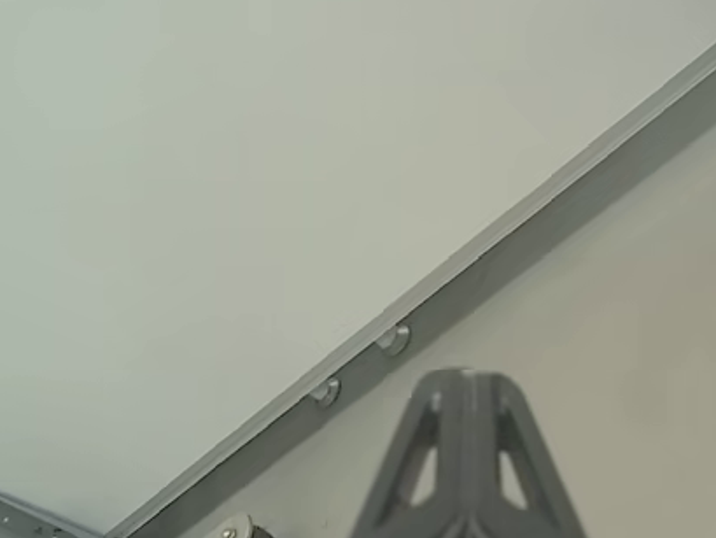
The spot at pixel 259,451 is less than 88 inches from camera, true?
Yes
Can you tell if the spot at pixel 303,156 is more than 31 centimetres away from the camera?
Yes
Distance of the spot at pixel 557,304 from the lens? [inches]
The depth is 29.4 inches.
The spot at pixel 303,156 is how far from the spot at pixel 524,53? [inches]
Estimated: 7.5 inches.
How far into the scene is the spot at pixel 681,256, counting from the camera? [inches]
It's about 26.4 inches away.
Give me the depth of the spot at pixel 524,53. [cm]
It's roughly 65.8 centimetres from the lens.
